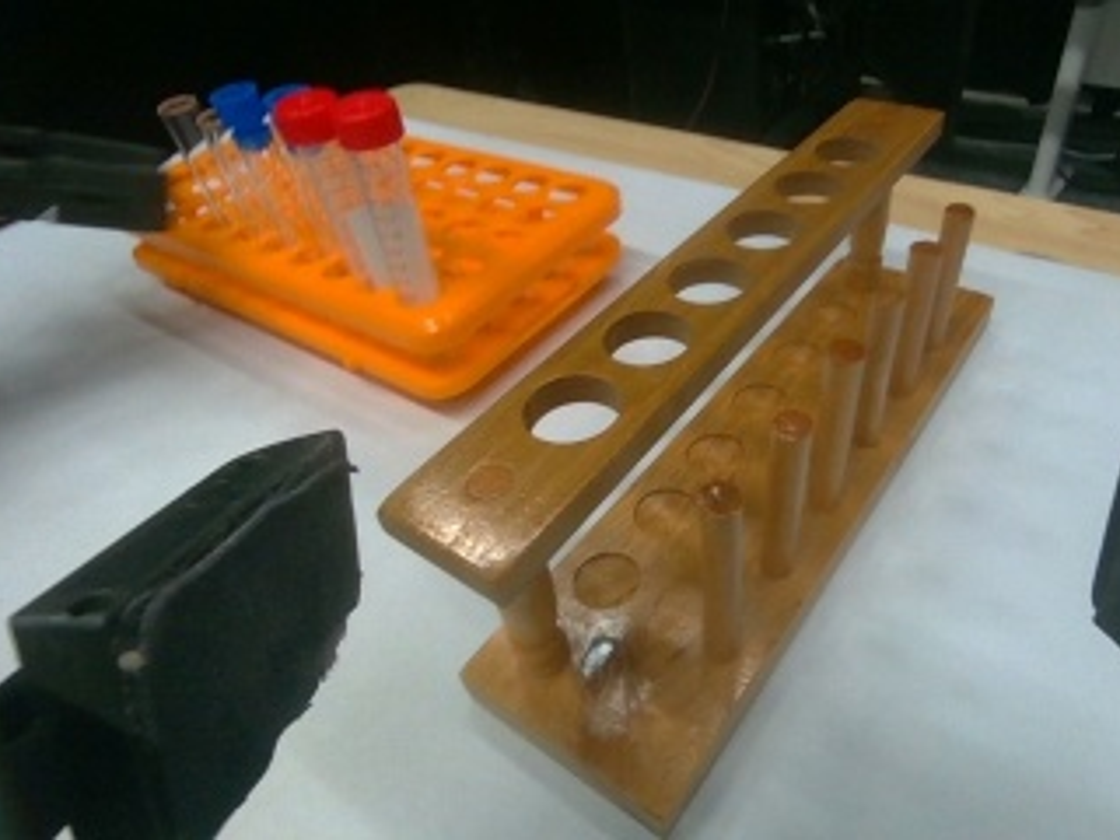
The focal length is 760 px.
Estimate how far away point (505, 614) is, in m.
0.177
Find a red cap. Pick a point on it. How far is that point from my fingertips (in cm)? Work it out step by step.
Where the fingertips would meet: at (706, 463), depth ≈ 11.2 cm
Red cap: at (365, 113), depth ≈ 22.9 cm
Ahead = object depth - fingertip depth = 22.9 - 11.2 = 11.7 cm
Right of the fingertips ≈ -9.4 cm
Down from the fingertips ≈ -9.9 cm
Distance = √(ahead² + right² + down²) = √(11.7² + (-9.4)² + (-9.9)²) = 18.0 cm
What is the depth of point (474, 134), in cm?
51.8
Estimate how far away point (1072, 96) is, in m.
1.428
